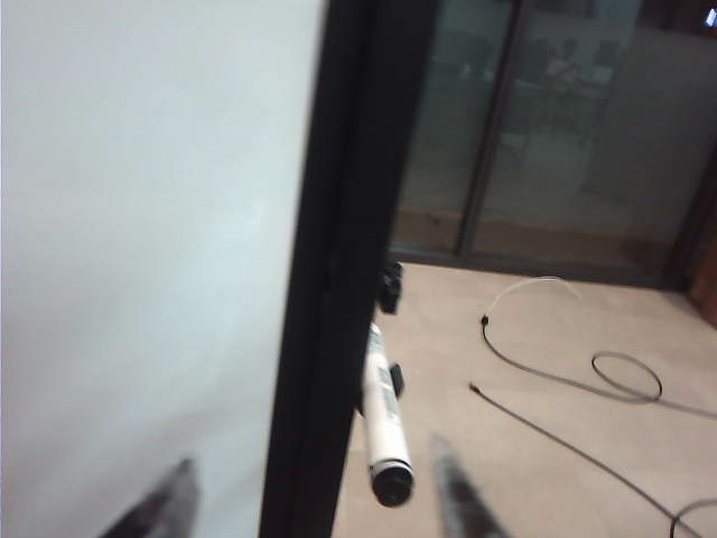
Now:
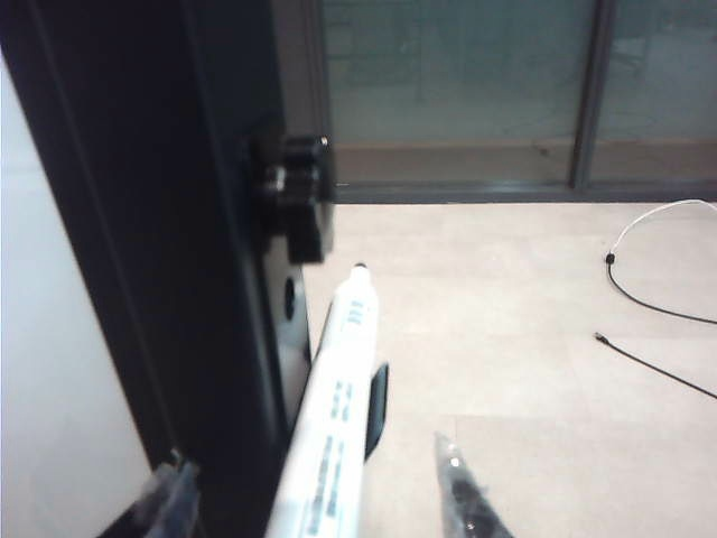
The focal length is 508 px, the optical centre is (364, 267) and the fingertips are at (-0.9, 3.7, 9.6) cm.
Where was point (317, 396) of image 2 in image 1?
[373, 372]
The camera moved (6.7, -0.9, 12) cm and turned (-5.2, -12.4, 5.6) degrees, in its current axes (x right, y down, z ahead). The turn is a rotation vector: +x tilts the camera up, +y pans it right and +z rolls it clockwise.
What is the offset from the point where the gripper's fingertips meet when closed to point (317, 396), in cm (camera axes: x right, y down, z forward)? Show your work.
Same point in image 1: (373, 372)
Lens distortion: small
Corrected for the turn = (373, 372) rotated by (5.2, 12.4, -5.6) degrees = (492, 320)
Disparity in x = 492 - 317 = 175 px
Pixels from centre = 492 - 364 = 128 px
Depth = (focal length * move right - pixels from centre * move ahead) / disparity = (508 * 6.7 - 128 * 12) / 175 = (3403.6 - 1536) / 175 = 1867.6 / 175 = 10.7 cm
Right of the camera = (x - centre x) * depth / focal length = (317 - 364) * 10.7 / 508 = -1.0 cm
Down from the camera = (y - centre y) * depth / focal length = (396 - 267) * 10.7 / 508 = 2.7 cm
Offset = (right, down, depth) - fingertips = (-1.0, 2.7, 10.7) - (-0.9, 3.7, 9.6) = (-0.1, -1.0, 1.1) cm
Between the fingers? maybe
